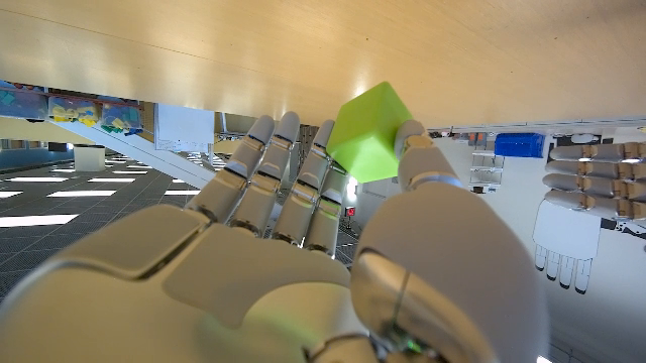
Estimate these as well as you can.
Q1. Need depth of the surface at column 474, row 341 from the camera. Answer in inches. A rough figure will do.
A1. 2in

